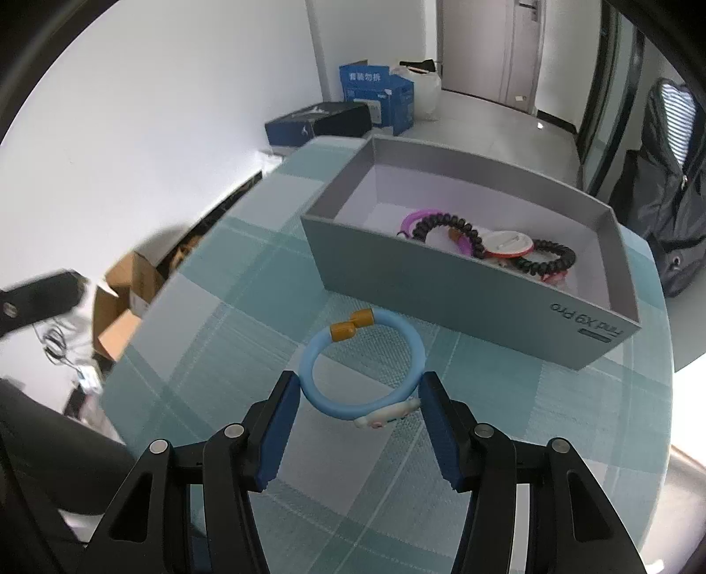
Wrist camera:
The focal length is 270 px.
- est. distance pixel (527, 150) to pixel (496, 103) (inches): 35.7
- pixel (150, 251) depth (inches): 27.5
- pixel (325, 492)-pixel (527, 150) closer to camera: pixel (325, 492)
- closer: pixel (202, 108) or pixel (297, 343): pixel (297, 343)
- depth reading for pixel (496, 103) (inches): 59.8
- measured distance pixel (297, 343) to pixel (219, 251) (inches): 4.6
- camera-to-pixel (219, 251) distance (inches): 8.2
